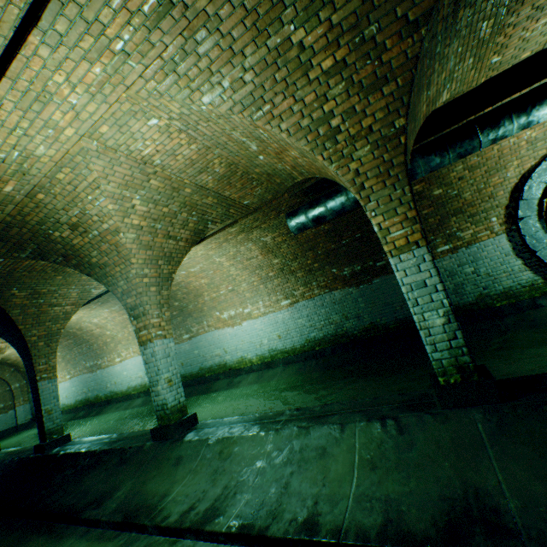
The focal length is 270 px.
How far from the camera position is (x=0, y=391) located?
17.6 metres

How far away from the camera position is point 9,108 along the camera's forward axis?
275 centimetres

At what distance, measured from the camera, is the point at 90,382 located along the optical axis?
15125mm

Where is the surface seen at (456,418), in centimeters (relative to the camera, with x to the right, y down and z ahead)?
(192, 151, 286)

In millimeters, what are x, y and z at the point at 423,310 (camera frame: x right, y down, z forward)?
(1775, 440, 3236)

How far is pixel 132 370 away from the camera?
1343cm

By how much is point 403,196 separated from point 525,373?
11.1ft

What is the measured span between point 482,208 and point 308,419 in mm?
6788

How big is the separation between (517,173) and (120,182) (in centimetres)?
856

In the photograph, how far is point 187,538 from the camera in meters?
2.98

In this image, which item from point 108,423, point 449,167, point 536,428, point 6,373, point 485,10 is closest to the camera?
point 536,428

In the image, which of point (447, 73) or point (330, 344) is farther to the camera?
point (330, 344)

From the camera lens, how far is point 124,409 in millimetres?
12539

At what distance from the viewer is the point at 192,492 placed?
11.8ft

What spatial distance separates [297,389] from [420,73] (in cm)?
725

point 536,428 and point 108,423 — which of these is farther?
point 108,423

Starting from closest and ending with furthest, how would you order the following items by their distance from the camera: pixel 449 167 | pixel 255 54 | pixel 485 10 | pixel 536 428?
pixel 536 428 < pixel 255 54 < pixel 485 10 < pixel 449 167

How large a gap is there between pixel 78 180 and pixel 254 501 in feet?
15.8

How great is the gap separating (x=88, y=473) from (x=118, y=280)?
12.3 ft

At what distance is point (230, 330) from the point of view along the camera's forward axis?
1070 cm

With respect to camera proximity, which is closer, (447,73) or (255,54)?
(255,54)

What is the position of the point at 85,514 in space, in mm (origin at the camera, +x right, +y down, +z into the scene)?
(-2731, 3498, 3963)

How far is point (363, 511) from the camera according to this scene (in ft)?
7.94
